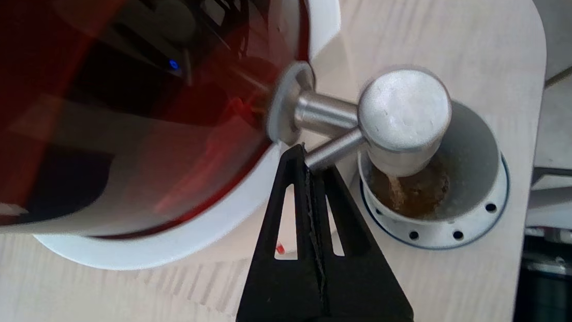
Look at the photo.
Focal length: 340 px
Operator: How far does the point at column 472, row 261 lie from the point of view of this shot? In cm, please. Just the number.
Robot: 31.4
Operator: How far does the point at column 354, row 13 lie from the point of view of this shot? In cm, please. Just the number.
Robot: 39.6
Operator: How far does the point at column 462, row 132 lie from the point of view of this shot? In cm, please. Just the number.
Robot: 21.7
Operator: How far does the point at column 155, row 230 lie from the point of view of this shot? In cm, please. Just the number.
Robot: 14.2
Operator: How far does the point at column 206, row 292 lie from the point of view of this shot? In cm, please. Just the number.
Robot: 38.3
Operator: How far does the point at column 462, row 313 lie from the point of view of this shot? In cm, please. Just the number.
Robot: 30.8
